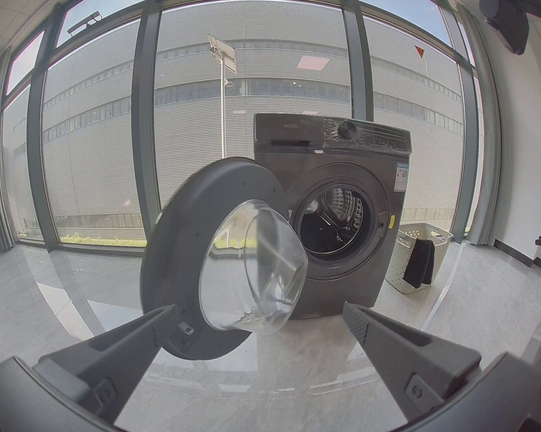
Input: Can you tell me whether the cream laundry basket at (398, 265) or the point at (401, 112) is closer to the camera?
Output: Pretty sure it's the cream laundry basket at (398, 265).
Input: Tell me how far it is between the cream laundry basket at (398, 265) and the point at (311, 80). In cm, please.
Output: My estimate is 131.3 cm.
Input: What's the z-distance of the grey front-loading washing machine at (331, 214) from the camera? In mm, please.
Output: Estimated at 916 mm.
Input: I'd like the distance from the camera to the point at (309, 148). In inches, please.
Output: Depth: 20.8 in.
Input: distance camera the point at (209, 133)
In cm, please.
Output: The point at (209, 133) sits about 108.8 cm away.
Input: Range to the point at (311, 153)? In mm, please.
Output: Close to 533 mm.
